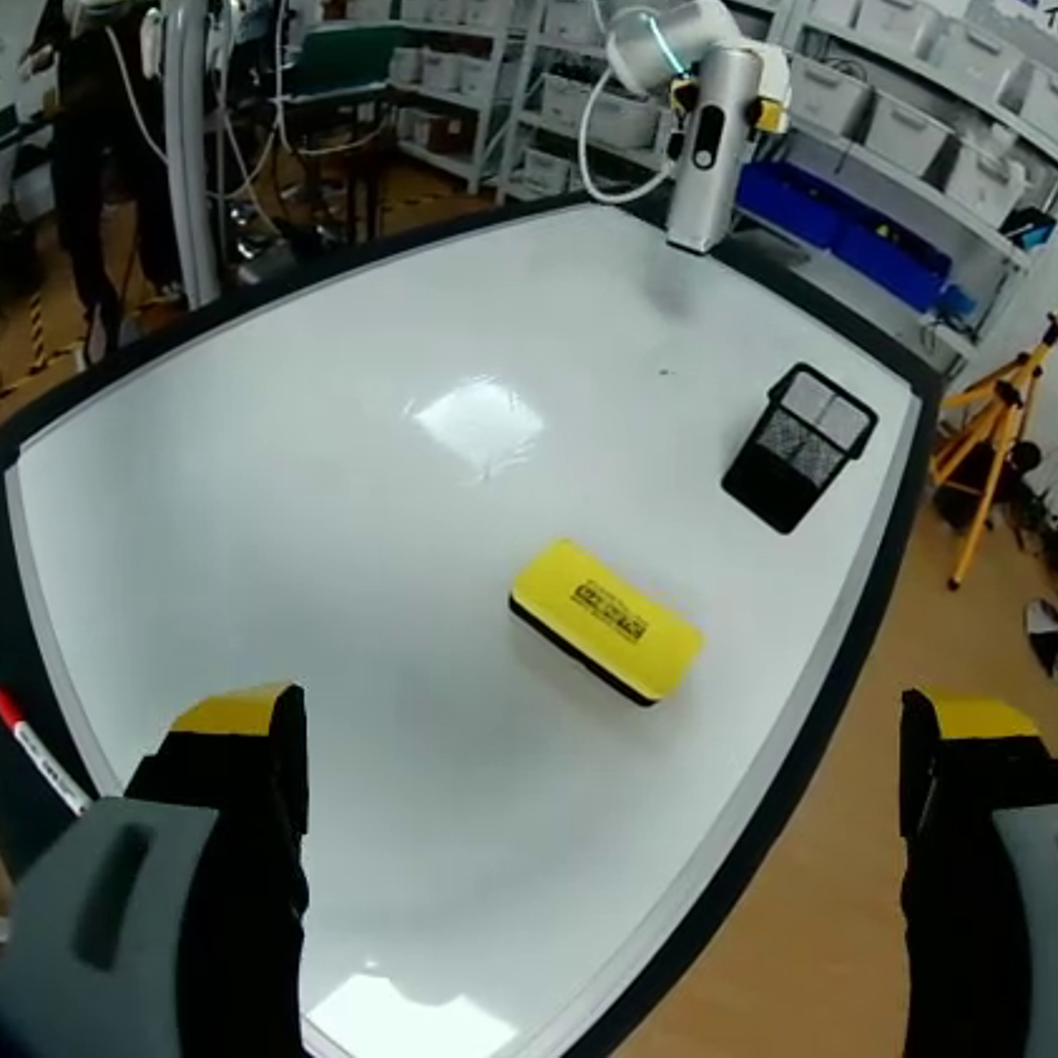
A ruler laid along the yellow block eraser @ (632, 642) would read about 10.8 cm.
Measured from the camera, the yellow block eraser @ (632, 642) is 28.4 cm away.
